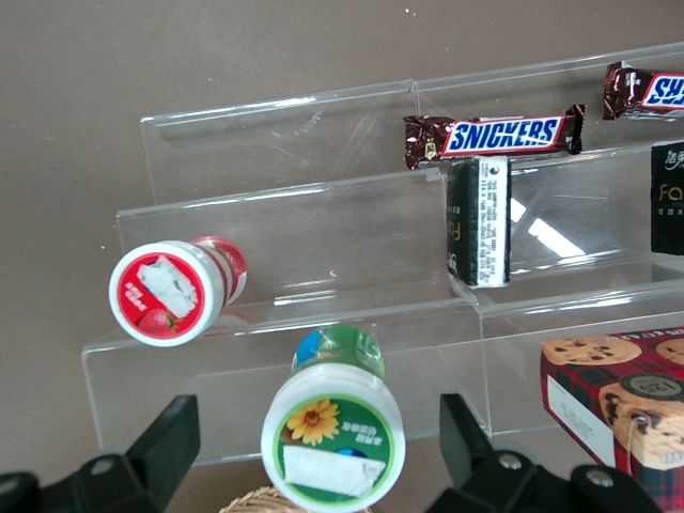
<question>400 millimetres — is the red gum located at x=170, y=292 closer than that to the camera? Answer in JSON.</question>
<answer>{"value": true}</answer>
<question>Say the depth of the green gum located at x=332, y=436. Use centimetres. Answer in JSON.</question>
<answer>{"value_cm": 14.9}</answer>
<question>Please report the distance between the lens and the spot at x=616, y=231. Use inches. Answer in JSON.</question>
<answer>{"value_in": 12.7}</answer>
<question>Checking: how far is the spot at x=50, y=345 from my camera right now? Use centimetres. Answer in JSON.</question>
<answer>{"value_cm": 38.5}</answer>
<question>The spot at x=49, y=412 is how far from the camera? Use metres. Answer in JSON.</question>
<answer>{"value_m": 0.391}</answer>
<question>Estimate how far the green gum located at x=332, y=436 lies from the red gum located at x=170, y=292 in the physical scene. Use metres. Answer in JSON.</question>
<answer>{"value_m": 0.112}</answer>
